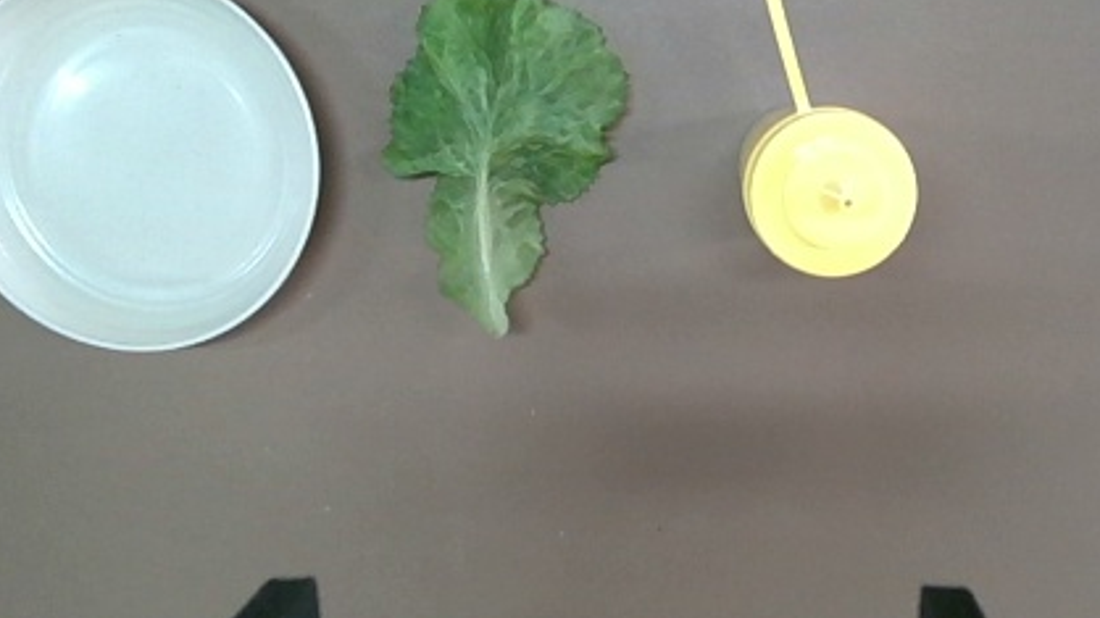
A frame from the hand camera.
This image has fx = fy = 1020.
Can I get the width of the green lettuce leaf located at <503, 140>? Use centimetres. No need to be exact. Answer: 11 centimetres
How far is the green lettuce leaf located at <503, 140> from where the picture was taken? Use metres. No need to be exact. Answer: 0.52 metres
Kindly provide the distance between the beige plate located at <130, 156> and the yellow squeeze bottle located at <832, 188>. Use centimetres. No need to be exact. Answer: 39 centimetres
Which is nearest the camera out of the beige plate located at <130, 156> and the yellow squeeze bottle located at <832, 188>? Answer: the yellow squeeze bottle
